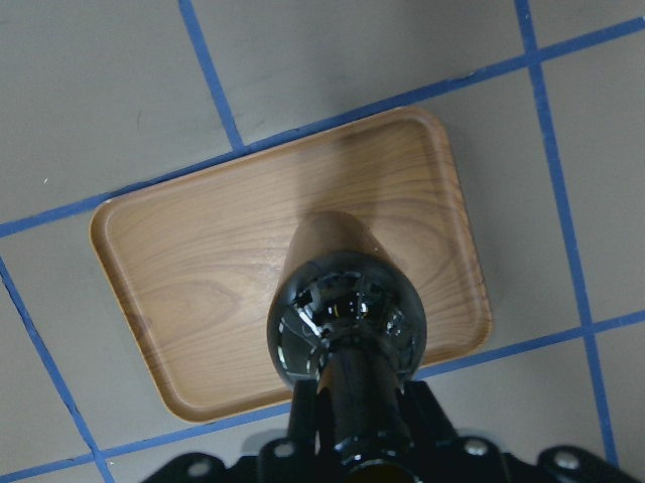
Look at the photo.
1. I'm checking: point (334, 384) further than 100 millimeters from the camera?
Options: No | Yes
Yes
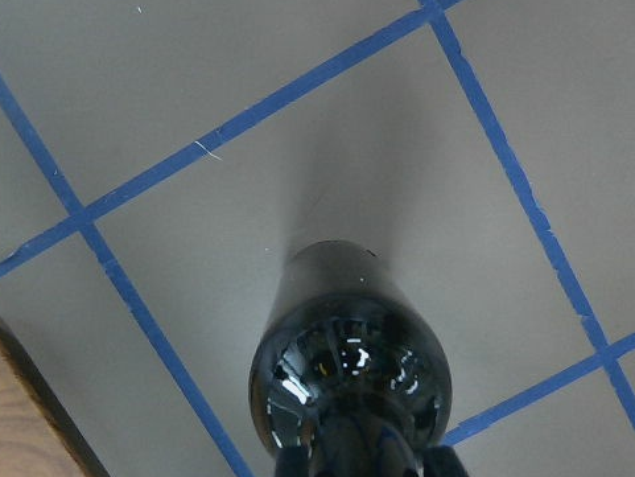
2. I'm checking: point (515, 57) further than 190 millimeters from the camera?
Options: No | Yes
Yes
